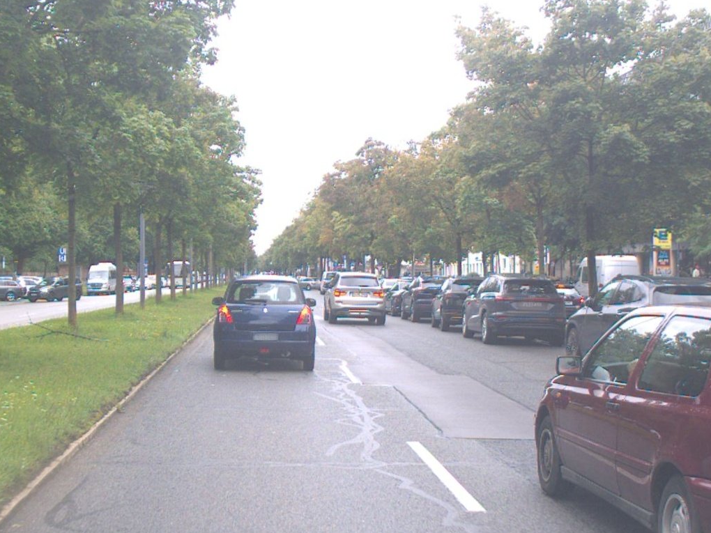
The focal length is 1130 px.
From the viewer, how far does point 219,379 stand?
54.4 feet

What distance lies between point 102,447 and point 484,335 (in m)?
18.6

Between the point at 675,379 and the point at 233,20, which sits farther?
the point at 233,20

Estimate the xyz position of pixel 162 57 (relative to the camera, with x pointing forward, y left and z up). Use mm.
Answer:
(16393, 2836, 2922)

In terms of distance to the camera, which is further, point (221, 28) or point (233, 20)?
point (233, 20)

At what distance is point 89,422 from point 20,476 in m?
3.03

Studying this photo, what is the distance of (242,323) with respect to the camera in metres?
17.4

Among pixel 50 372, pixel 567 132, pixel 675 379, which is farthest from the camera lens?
pixel 567 132

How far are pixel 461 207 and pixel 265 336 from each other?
76.3 ft

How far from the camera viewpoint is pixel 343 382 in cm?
1654

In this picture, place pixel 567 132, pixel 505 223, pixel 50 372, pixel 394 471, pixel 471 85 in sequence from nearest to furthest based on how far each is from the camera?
1. pixel 394 471
2. pixel 50 372
3. pixel 567 132
4. pixel 471 85
5. pixel 505 223

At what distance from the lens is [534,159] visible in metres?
26.0

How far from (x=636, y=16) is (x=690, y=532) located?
70.8 feet

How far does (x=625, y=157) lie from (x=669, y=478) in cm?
1964

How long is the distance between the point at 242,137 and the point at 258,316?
2600 cm

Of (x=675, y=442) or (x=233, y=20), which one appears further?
(x=233, y=20)

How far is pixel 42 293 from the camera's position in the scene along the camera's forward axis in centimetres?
7447

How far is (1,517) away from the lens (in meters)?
6.70

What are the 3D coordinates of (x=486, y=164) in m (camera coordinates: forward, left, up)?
(25.99, -2.99, 2.24)

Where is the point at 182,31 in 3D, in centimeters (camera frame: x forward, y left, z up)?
(1489, 231, 299)

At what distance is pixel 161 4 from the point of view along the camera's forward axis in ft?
50.6

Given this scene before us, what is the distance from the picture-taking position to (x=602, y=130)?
81.7 ft

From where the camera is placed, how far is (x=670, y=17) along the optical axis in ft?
94.6
